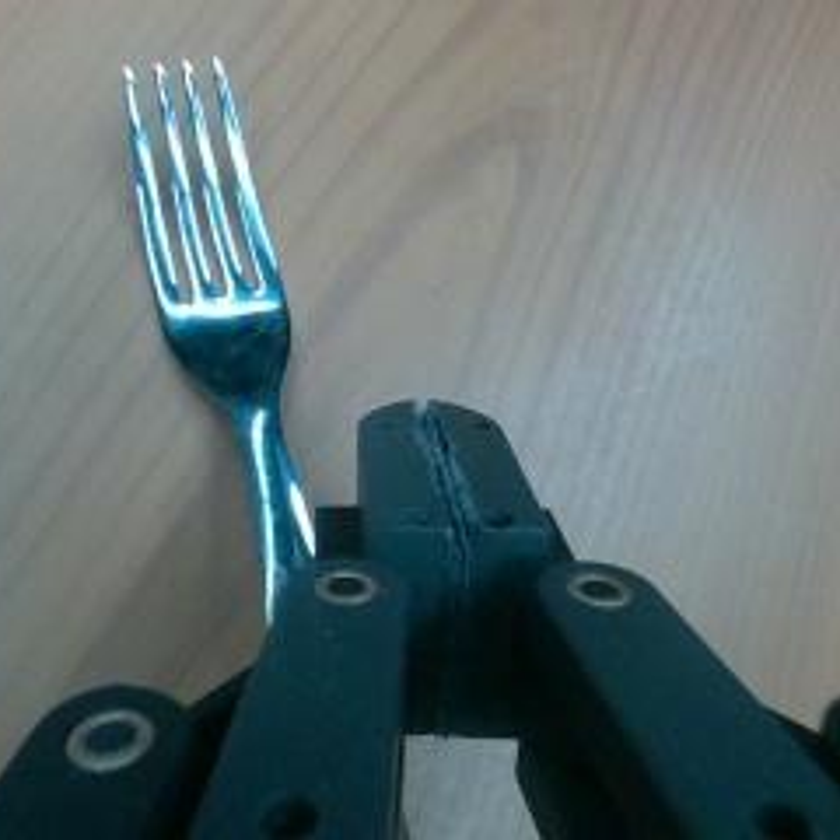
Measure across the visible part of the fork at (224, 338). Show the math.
Real size ≈ 2.2 cm
Edge pixels: (173, 350), (289, 323)
Size in pixels = √((289 − 173)² + (350 − 323)²) = 119 px
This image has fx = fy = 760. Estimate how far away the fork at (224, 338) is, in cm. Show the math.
Depth = focal length × real size / size in pixels = 760 × 2.2 / 119 = 14.1 cm
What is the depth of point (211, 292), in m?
0.15
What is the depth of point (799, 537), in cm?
15.6
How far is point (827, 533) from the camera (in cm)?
15.7
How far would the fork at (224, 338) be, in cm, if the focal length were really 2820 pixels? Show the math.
Depth = focal length × real size / size in pixels = 2820 × 2.2 / 119 = 52.1 cm
